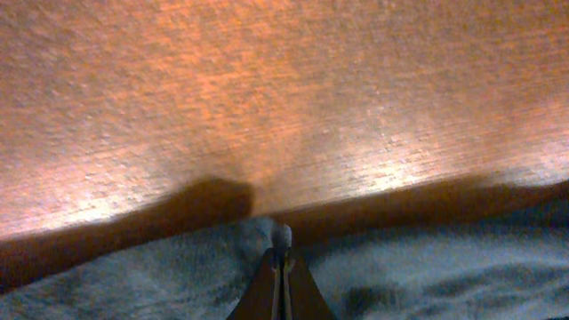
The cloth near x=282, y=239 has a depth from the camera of 4.7 inches.
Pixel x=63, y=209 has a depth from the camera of 4.3 inches.
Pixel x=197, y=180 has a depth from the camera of 4.4 inches.
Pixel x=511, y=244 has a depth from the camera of 4.7 inches.
